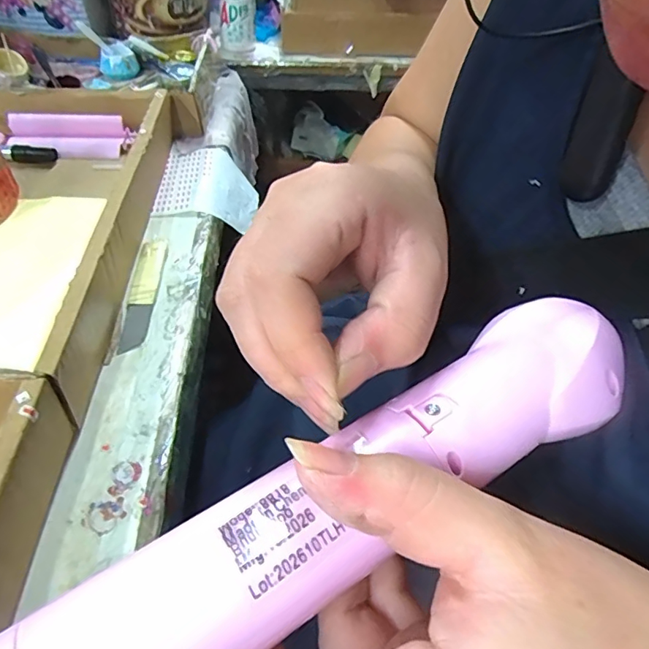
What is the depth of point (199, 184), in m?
0.474
